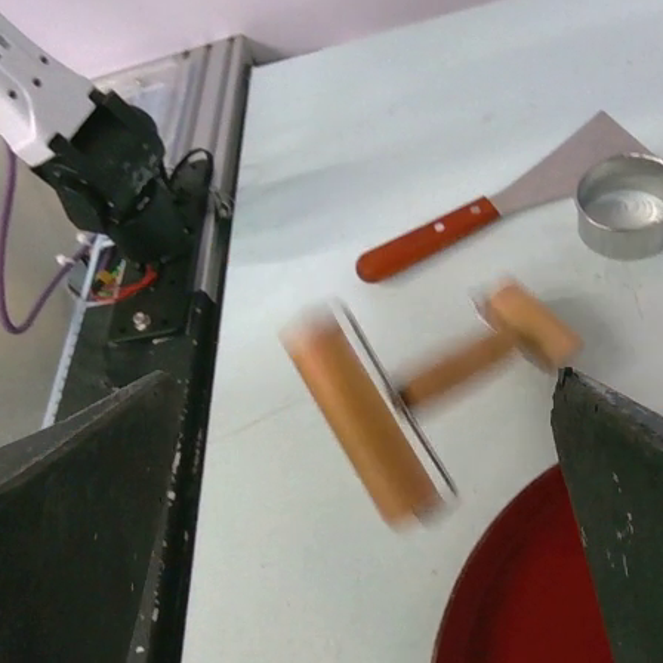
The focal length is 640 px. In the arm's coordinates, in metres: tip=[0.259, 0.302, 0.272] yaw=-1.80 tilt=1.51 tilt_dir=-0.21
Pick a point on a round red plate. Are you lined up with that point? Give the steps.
Round red plate: at (524, 614)
Where the gripper would land if lowered vertically: (478, 598)
Gap right in the image ≈ 0.023 m
Gap up in the image ≈ -0.008 m
Image right, in the arm's axes = (cos(yaw), sin(yaw)) = (cos(-1.80), sin(-1.80)) = (-0.227, -0.974)
Image up, in the arm's axes = (-sin(yaw), cos(yaw)) = (0.974, -0.227)
Move = gap right · image right + gap up · image up = 0.023 · (-0.227, -0.974) + (-0.008) · (0.974, -0.227) = (-0.013, -0.021) m
Goal = tip + move = (0.259, 0.302) + (-0.013, -0.021) = (0.246, 0.281) m
Distance to move = √((-0.013)² + (-0.021)²) = 0.025 m
Lined up (within 0.02 m)? 0.025 ≥ 0.02, so no
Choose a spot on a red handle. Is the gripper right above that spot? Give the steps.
Red handle: at (441, 233)
Where the gripper would land if lowered vertically: (478, 598)
Gap right in the image ≈ -0.002 m
Gap up in the image ≈ 0.256 m
Image right, in the arm's axes = (cos(yaw), sin(yaw)) = (cos(-1.80), sin(-1.80)) = (-0.227, -0.974)
Image up, in the arm's axes = (-sin(yaw), cos(yaw)) = (0.974, -0.227)
Move = gap right · image right + gap up · image up = -0.002 · (-0.227, -0.974) + 0.256 · (0.974, -0.227) = (0.250, -0.056) m
Goal = tip + move = (0.259, 0.302) + (0.250, -0.056) = (0.509, 0.246) m
Distance to move = √(0.250² + (-0.056)²) = 0.256 m
Lined up (within 0.02 m)? 0.256 ≥ 0.02, so no
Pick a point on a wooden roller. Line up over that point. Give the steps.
Wooden roller: at (529, 330)
Where the gripper would land if lowered vertically: (478, 598)
Gap right in the image ≈ 0.048 m
Gap up in the image ≈ 0.147 m
Image right, in the arm's axes = (cos(yaw), sin(yaw)) = (cos(-1.80), sin(-1.80)) = (-0.227, -0.974)
Image up, in the arm's axes = (-sin(yaw), cos(yaw)) = (0.974, -0.227)
Move = gap right · image right + gap up · image up = 0.048 · (-0.227, -0.974) + 0.147 · (0.974, -0.227) = (0.132, -0.080) m
Goal = tip + move = (0.259, 0.302) + (0.132, -0.080) = (0.391, 0.222) m
Distance to move = √(0.132² + (-0.080)²) = 0.154 m
Lined up to begin with (within 0.02 m)? 0.154 ≥ 0.02, so no
